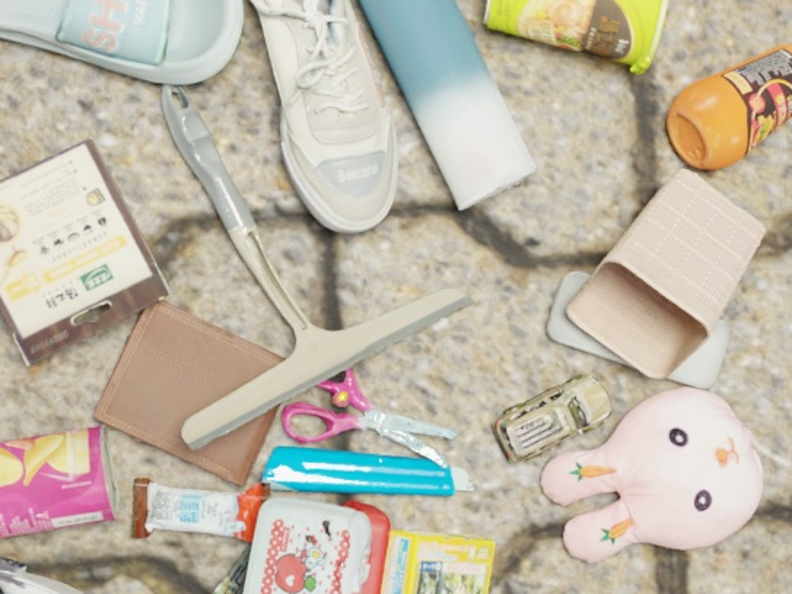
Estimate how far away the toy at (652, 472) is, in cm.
99.9
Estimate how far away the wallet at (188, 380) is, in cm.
97.2
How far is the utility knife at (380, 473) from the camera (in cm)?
99.2
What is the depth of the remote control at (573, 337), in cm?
100.7
